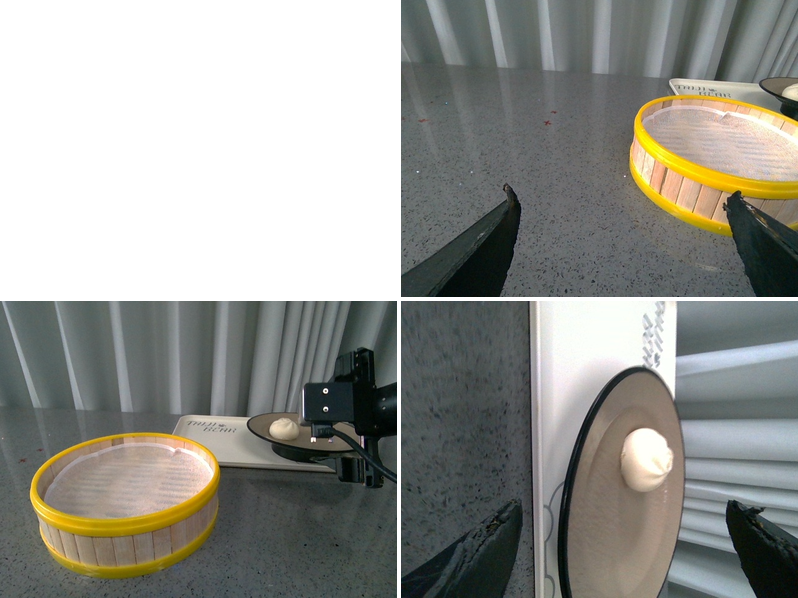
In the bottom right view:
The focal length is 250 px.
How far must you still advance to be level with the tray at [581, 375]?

The tray at [581, 375]: 143 millimetres.

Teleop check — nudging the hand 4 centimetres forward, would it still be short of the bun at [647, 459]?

yes

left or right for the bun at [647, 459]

Going by the photo, right.

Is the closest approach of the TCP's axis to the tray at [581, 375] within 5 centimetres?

yes

